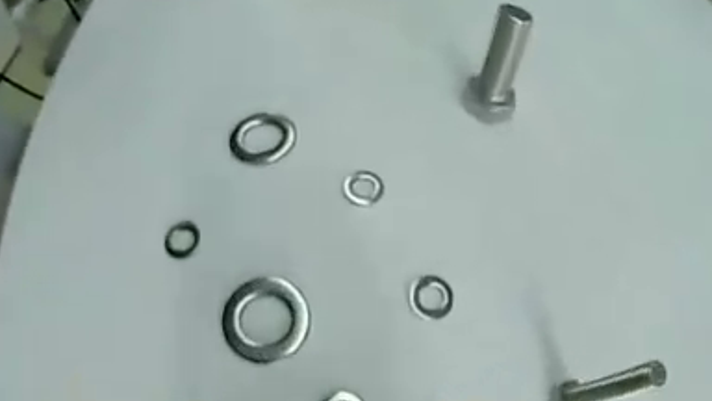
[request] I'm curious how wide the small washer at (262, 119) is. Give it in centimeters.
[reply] Close to 3.4 centimeters.
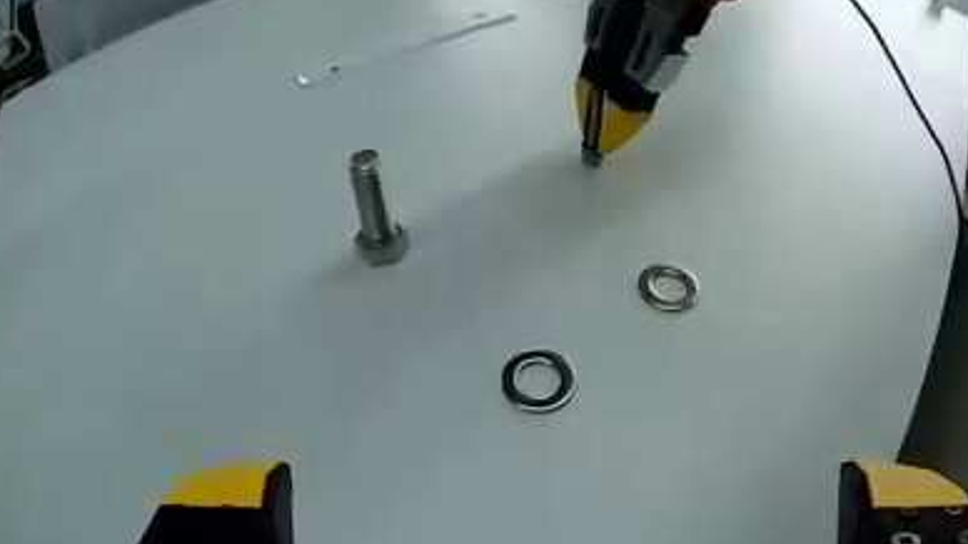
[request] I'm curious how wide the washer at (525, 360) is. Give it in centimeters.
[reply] Close to 3.4 centimeters.
